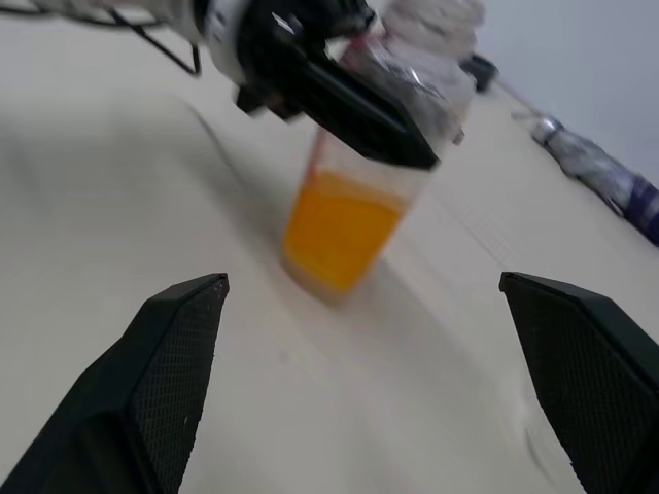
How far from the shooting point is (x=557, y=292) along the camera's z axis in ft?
0.267

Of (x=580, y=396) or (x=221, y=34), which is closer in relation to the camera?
(x=580, y=396)

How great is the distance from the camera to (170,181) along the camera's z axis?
0.289 m

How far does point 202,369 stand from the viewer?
8.5 centimetres

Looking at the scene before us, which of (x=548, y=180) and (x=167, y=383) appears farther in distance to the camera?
(x=548, y=180)

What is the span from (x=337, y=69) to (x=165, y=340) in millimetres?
142

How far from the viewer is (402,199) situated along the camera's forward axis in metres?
0.208

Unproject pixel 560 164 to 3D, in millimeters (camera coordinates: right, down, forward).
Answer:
(329, -117, 559)

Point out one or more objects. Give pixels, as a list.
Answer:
- translucent orange drink (339, 230)

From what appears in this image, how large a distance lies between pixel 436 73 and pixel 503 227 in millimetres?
272

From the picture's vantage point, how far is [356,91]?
0.553ft

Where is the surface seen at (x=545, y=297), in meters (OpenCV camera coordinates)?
(0.046, 0.010, 0.085)

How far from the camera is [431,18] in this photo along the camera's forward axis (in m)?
0.162

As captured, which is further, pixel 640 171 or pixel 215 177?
pixel 640 171

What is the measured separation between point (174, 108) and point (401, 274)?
23.4 cm

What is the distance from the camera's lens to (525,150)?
0.556 meters

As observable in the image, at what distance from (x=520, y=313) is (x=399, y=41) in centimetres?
12.8

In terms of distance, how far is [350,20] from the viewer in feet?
0.609
